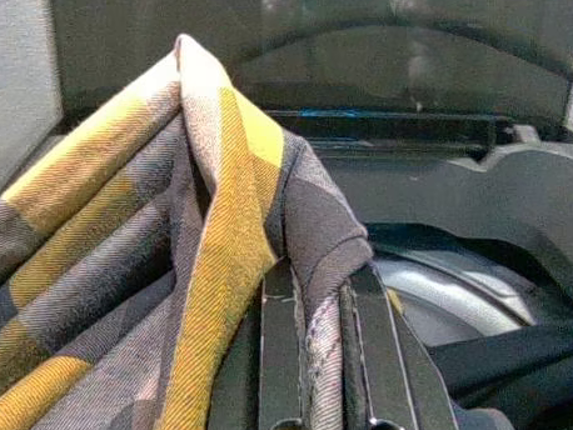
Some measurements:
How far is pixel (150, 349) from me, looking through this camera, in mm? Roughly is fine. Don't use digits.
Answer: eighty-five millimetres
How far is pixel (502, 178) from me, looking through this camera, in mm? Roughly is fine. Don't use digits.
Answer: four hundred twenty-six millimetres
How far is pixel (10, 294) from me, looking through this camera, in mm? Roughly is fine. Don't use digits.
Answer: ninety-three millimetres
How far is pixel (31, 391) from me, looking through this camera, in mm? Roughly is fine. Don't use digits.
Answer: eighty-eight millimetres
How far is pixel (342, 146) from me, looking through this camera, in mm? Roughly is fine. Don't use digits.
Answer: four hundred twenty-eight millimetres
How far is pixel (118, 293) from me, looking through this camera, in mm? Roughly is fine. Don't use digits.
Answer: ninety-seven millimetres
Any idea how far pixel (342, 146) is from pixel (150, 349), in mm? Roughly is fine. Don't use digits.
Answer: three hundred fifty-nine millimetres
